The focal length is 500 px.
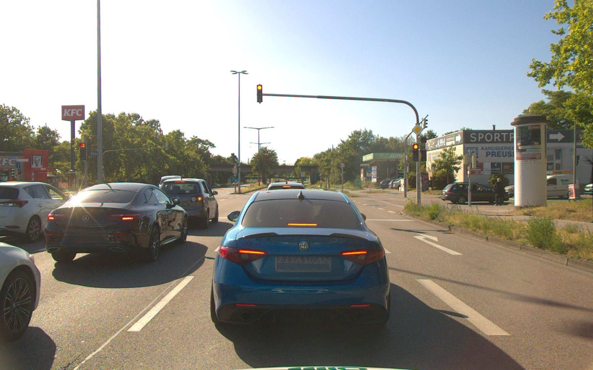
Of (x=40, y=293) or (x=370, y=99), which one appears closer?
(x=40, y=293)

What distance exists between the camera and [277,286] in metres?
4.62

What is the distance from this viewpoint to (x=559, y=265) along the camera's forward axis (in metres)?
9.87

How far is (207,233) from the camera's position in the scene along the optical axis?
14.7 metres

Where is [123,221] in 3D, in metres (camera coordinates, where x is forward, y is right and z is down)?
(8.49, -3.02, 0.64)

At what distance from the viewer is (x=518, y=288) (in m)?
7.44

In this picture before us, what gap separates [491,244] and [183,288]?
29.0 ft

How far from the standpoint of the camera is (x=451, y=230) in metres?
16.8

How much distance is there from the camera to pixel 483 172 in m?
55.6

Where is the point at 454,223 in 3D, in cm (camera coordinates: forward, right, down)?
(1748, 535, 140)

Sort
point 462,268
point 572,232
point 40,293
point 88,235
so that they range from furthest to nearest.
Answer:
point 572,232, point 462,268, point 88,235, point 40,293

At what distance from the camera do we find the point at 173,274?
26.9ft

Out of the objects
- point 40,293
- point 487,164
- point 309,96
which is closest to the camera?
point 40,293

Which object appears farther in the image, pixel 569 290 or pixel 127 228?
pixel 127 228

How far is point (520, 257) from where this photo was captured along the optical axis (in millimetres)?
10763

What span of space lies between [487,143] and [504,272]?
164ft

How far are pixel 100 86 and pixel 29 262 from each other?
22.7 m

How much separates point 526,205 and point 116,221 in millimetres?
19341

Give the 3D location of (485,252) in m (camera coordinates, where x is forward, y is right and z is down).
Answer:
(11.36, 4.20, 1.54)

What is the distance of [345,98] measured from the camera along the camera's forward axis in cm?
2471

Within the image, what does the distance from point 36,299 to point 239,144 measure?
56692mm

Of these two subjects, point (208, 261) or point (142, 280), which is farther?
point (208, 261)

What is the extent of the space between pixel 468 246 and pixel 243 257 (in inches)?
364
